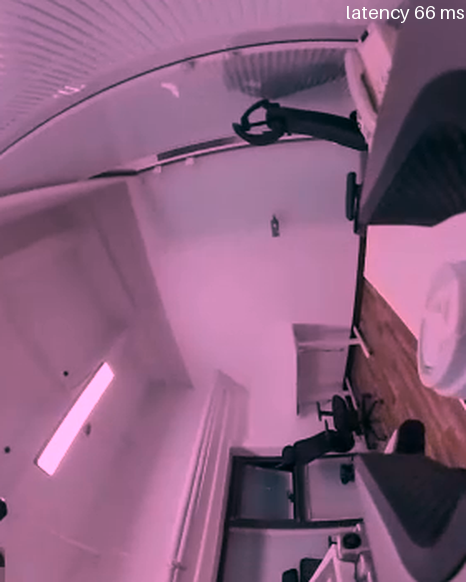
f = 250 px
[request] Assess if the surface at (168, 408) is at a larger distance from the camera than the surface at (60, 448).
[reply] Yes
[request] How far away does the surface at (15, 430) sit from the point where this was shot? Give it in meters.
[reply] 1.63
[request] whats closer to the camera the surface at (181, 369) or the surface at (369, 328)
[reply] surface at (369, 328)
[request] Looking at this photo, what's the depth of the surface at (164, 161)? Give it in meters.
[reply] 2.42
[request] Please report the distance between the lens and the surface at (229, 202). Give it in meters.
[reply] 2.53
